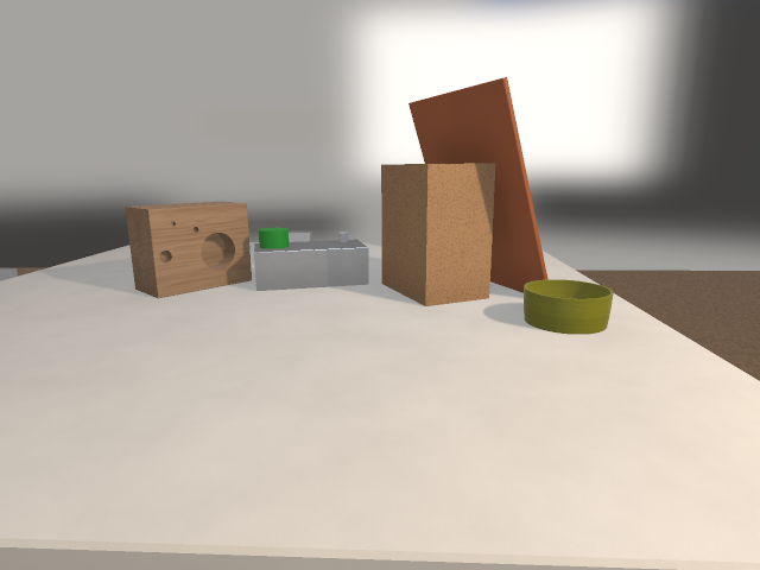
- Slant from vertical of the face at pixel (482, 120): 19°
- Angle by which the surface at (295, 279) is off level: 90°
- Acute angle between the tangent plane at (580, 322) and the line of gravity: 5°
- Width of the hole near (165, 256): 13mm
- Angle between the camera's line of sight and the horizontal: 13°
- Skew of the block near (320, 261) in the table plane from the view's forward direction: 77°
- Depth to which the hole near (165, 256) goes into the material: 10mm
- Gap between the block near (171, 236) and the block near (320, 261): 6mm
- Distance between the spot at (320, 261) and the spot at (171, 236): 154mm
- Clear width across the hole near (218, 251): 41mm
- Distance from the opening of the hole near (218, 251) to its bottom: 22mm
